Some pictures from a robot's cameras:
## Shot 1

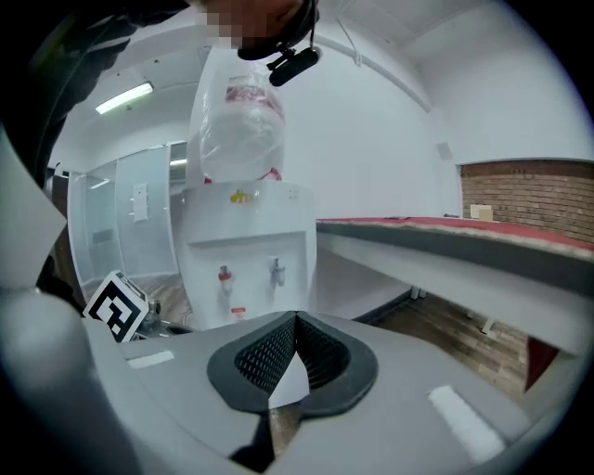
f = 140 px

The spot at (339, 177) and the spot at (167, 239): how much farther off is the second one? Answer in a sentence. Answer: The depth of the spot at (167, 239) minus the depth of the spot at (339, 177) comes out to 126.1 centimeters.
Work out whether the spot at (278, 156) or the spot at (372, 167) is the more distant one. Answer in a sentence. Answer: In this photo, of the spot at (278, 156) and the spot at (372, 167), the more distant one is the spot at (372, 167).
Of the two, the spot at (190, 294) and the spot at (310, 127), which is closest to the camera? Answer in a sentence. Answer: Looking at the spot at (190, 294) and the spot at (310, 127), what sits nearer the lens is the spot at (190, 294).
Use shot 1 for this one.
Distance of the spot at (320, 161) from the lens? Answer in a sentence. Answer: From the lens, the spot at (320, 161) is about 60.7 centimeters away.
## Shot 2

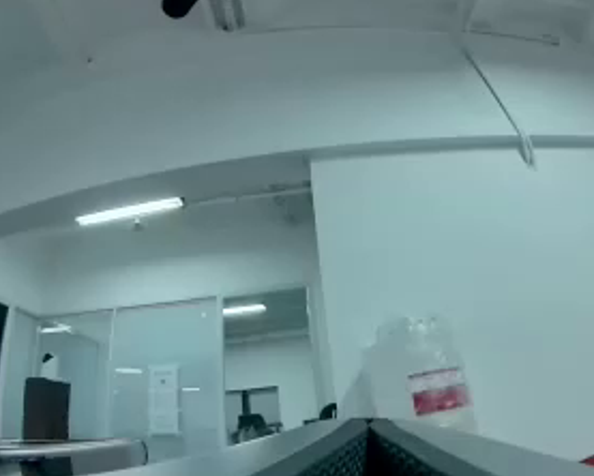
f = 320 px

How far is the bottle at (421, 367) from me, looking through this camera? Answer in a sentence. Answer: The camera sees the bottle at (421, 367) at a depth of 68.5 centimeters.
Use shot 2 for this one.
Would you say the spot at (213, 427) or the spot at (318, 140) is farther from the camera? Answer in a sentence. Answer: Depth comparison of the spot at (213, 427) and the spot at (318, 140): the farther is the spot at (213, 427).
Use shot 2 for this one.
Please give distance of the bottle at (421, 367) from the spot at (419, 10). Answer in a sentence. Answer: Measured in 3D, the distance from the bottle at (421, 367) to the spot at (419, 10) is 216.5 centimeters.
